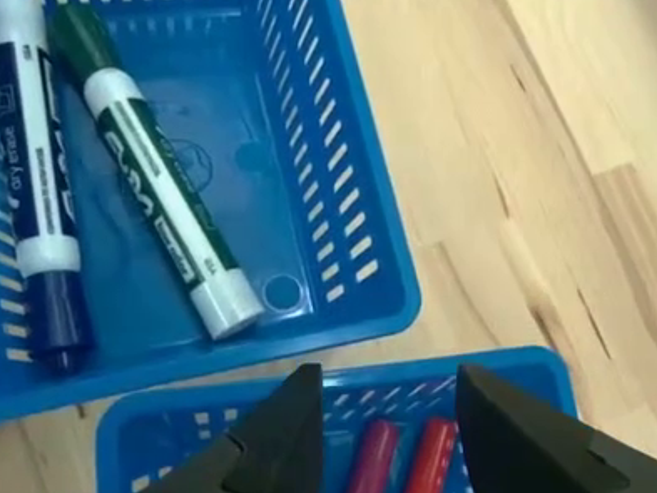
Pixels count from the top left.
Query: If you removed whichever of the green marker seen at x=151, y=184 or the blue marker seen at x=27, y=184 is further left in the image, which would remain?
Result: the green marker
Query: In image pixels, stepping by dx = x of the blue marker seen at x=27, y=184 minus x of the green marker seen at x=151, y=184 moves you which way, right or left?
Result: left
